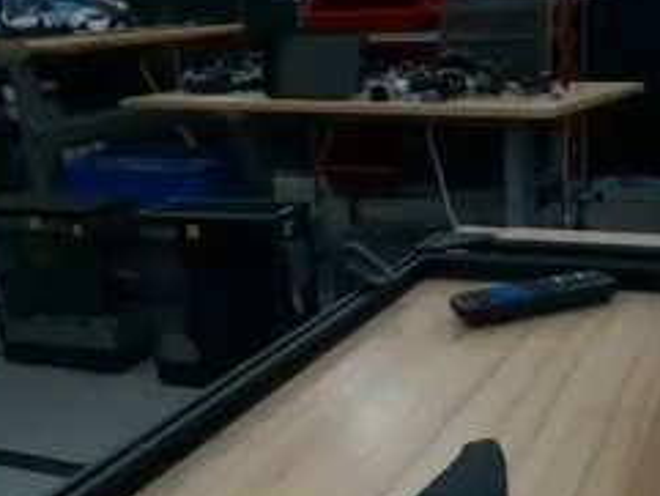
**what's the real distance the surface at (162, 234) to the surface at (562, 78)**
1.52 m.

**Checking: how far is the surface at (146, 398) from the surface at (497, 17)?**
1.82 m.

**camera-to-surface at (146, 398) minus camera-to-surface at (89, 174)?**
-0.73 m.

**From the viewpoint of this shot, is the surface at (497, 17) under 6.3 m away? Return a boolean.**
True

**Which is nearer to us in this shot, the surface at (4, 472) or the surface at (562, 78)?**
The surface at (4, 472).

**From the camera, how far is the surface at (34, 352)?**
3.11 m.

